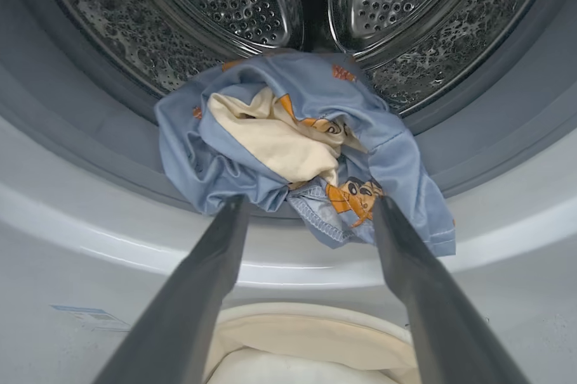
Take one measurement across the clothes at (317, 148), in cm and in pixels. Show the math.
Real span ≈ 16.1 cm
Edges: (161, 136), (419, 157)
Apparent span = √((419 − 161)² + (157 − 136)²) = 259 px
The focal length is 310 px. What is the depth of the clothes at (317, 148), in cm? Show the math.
Distance from the camera = focal length × real span / apparent span = 310 × 16.1 / 259 = 19.3 cm
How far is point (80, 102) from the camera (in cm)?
17.7
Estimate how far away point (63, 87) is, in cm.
16.8
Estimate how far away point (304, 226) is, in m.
0.24
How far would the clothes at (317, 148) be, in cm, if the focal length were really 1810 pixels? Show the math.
Distance from the camera = focal length × real span / apparent span = 1810 × 16.1 / 259 = 112.5 cm
